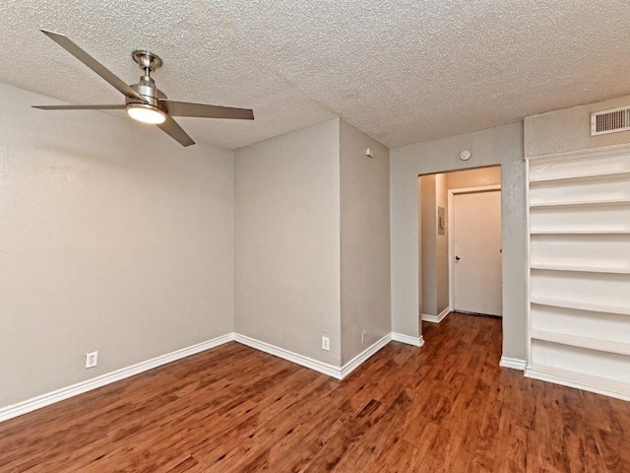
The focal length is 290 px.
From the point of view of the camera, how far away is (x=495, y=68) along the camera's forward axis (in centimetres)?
202

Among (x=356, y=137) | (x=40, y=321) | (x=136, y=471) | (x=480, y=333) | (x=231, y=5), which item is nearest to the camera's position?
(x=231, y=5)

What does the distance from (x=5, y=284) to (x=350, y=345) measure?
113 inches

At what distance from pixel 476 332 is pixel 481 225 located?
1800 mm

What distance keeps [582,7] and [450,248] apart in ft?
13.1

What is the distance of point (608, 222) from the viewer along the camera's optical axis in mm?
2604

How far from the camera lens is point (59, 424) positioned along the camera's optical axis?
211 centimetres

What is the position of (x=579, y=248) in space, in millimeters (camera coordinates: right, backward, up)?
(2461, -2723, -115)

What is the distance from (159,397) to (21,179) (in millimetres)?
2042

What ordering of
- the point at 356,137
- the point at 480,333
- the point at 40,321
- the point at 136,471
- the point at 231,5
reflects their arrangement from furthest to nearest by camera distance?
the point at 480,333 > the point at 356,137 > the point at 40,321 > the point at 136,471 > the point at 231,5

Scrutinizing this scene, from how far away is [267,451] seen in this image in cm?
186

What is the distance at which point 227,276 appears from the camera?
148 inches

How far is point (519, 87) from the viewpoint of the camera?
7.41ft

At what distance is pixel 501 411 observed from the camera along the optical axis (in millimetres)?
2236

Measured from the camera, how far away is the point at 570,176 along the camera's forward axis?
106 inches

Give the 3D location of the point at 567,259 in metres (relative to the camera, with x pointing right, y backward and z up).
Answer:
(2.39, -2.77, -0.22)

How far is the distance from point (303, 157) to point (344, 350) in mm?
1994

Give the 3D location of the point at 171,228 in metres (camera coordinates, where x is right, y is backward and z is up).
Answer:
(-1.56, -3.18, 0.09)

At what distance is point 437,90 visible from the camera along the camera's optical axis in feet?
7.59

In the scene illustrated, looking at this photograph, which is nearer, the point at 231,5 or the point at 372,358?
the point at 231,5

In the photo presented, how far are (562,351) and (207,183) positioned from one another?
4.09m

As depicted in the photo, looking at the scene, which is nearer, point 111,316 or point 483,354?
point 111,316

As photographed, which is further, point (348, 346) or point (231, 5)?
point (348, 346)
